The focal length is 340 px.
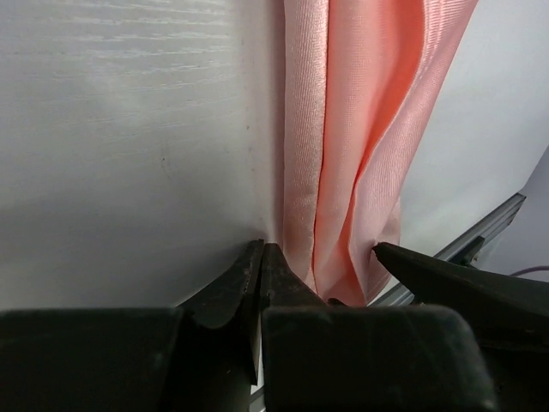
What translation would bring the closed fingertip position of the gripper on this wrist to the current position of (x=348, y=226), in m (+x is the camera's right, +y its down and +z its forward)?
(0.040, -0.009, 0.010)

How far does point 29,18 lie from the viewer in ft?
0.21

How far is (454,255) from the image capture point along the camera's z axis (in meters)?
0.45

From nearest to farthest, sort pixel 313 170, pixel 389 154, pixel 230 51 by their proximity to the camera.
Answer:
pixel 230 51 < pixel 313 170 < pixel 389 154

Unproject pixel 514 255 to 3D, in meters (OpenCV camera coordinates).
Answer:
(0.500, 0.094, 0.699)

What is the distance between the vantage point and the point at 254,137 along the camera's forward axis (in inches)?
4.67

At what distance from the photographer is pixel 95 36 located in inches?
2.87

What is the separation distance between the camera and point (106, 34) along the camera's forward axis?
0.07m

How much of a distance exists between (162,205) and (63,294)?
1.53 inches

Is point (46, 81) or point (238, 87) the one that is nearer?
point (46, 81)

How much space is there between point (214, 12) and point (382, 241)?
0.15 metres

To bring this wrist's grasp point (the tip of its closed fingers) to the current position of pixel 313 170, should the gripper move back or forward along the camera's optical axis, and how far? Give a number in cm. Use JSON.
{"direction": "back", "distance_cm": 1.8}

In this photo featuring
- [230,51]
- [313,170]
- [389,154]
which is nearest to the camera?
[230,51]

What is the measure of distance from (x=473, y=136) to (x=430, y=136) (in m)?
0.09

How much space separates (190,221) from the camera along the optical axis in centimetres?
11.8

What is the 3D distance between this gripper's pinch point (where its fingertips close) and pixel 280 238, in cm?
1.4

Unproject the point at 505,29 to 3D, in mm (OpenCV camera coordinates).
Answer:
(148, -117, 214)

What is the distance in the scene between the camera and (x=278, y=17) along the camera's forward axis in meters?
0.10

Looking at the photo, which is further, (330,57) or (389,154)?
(389,154)

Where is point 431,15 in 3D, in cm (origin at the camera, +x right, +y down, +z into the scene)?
(5.6, -7.1, 12.0)

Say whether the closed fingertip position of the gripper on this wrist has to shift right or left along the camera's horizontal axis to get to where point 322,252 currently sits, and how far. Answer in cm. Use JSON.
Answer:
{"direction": "right", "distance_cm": 2.7}

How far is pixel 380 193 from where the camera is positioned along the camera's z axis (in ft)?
0.55

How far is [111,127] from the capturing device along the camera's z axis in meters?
0.09

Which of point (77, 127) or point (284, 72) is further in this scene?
point (284, 72)

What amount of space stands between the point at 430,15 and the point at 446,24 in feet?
0.05

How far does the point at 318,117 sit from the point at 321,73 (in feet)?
0.05

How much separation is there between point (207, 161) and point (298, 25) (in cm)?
5.0
